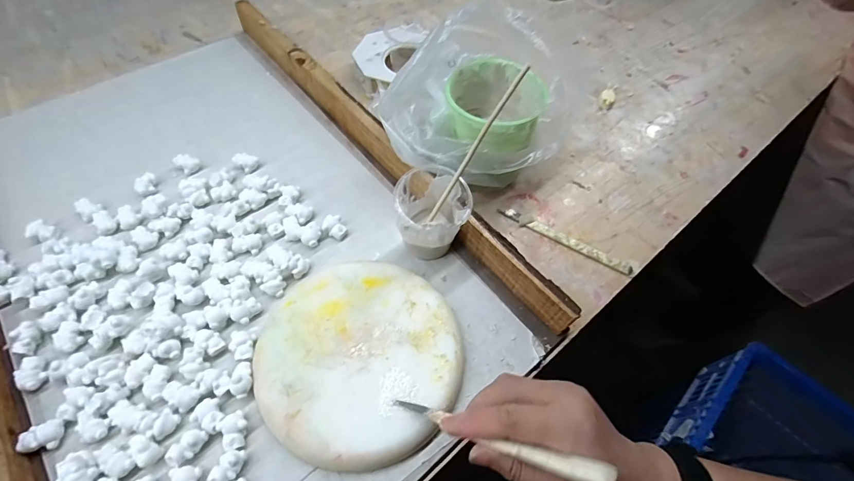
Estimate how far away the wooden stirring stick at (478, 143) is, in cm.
32.7
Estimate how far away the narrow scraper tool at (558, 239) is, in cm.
41.0
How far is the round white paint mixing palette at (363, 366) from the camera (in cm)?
32.4
